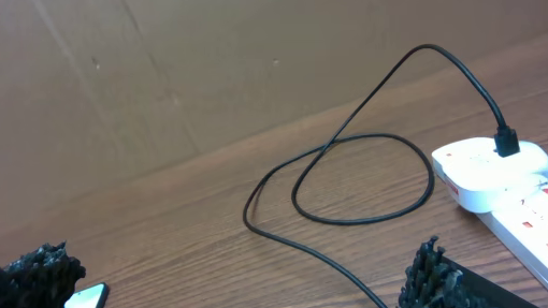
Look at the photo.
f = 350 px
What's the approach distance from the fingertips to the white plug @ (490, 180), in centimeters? 15.9 centimeters
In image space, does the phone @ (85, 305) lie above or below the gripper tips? below
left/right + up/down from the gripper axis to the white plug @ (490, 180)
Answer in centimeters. 19.1 centimeters to the right and 7.0 centimeters down
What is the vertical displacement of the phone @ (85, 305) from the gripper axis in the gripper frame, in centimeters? 26.9 centimeters down
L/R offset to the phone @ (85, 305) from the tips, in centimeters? 18.3 centimeters to the left
